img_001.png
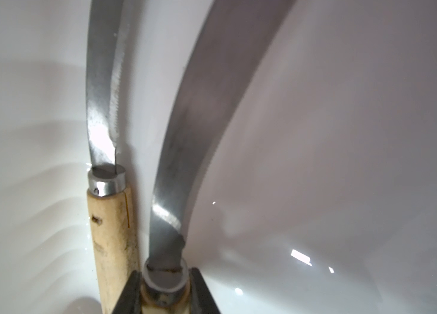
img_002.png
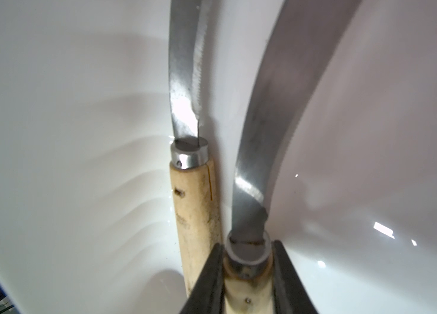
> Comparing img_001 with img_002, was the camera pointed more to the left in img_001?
no
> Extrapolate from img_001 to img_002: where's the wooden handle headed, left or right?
right
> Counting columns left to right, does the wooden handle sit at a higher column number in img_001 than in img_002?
no
